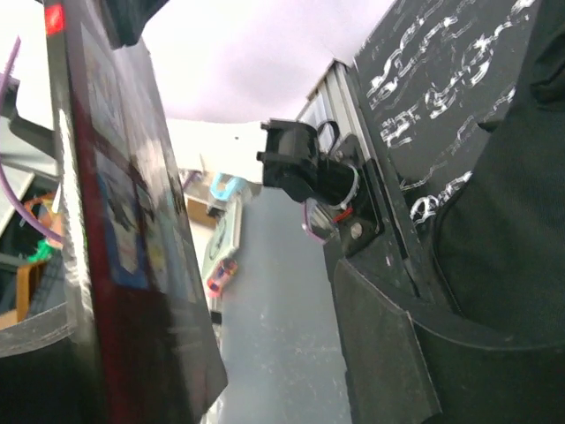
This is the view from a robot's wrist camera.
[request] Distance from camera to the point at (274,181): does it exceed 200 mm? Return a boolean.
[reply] true
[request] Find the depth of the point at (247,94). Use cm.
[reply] 77.6 cm
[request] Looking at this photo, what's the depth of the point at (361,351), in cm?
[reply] 11.3 cm
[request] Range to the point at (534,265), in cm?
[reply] 23.9 cm
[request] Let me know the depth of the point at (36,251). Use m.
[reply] 2.617 m
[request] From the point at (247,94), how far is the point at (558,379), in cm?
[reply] 78.1 cm
